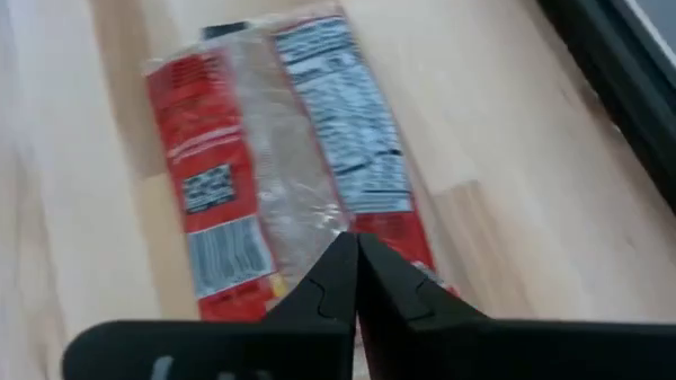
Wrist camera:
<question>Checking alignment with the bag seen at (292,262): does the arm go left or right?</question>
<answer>left</answer>
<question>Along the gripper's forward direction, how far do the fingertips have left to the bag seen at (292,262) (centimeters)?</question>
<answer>3.6</answer>
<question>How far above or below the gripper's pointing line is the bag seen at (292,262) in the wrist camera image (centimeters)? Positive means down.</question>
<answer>2.9</answer>
